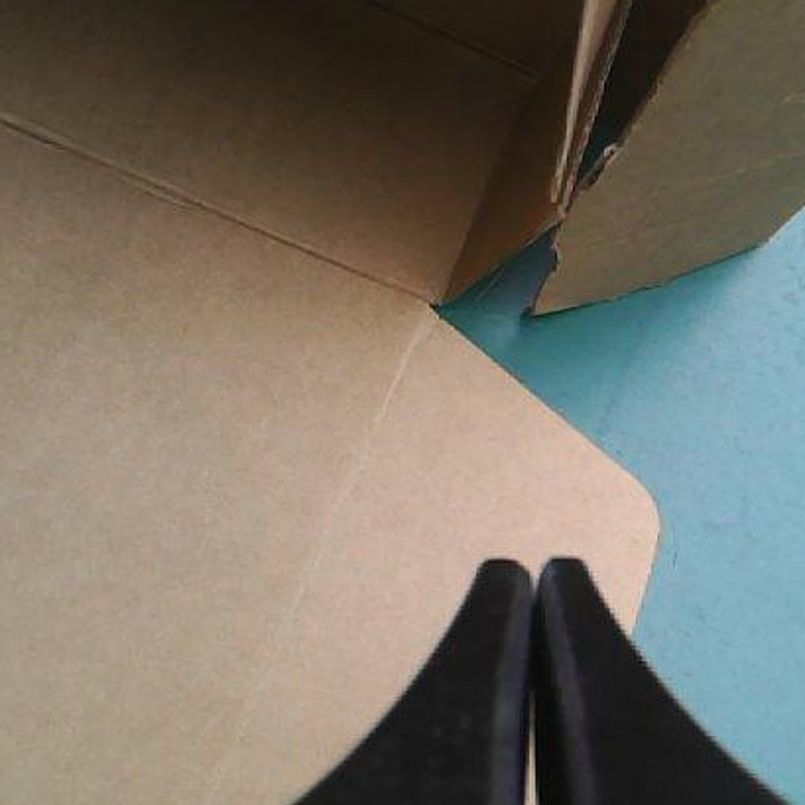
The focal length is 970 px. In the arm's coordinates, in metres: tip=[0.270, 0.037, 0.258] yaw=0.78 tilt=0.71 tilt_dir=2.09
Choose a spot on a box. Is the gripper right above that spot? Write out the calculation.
Box: at (207, 473)
Going straight down, the gripper lands at: (388, 663)
Error right in the image ≈ -0.055 m
Error up in the image ≈ 0.052 m
Image right, in the arm's axes = (cos(yaw), sin(yaw)) = (cos(0.78), sin(0.78)) = (0.711, 0.703)
Image up, in the arm's axes = (-sin(yaw), cos(yaw)) = (-0.703, 0.711)
Move = error right × image right + error up × image up = -0.055 × (0.711, 0.703) + 0.052 × (-0.703, 0.711) = (-0.076, -0.002) m
Target = tip + move = (0.270, 0.037) + (-0.076, -0.002) = (0.194, 0.035) m
Distance to move = √((-0.076)² + (-0.002)²) = 0.076 m
Lined up (within 0.02 m)? 0.076 ≥ 0.02, so no
